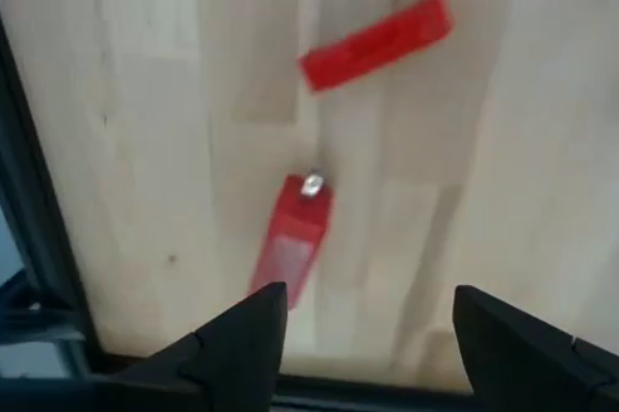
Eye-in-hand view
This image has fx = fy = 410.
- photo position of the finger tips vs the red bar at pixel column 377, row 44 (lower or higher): lower
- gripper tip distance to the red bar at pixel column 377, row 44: 0.105 meters
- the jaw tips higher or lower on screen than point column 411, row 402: higher
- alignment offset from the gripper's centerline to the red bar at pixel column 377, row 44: right by 0.008 meters, up by 0.070 meters
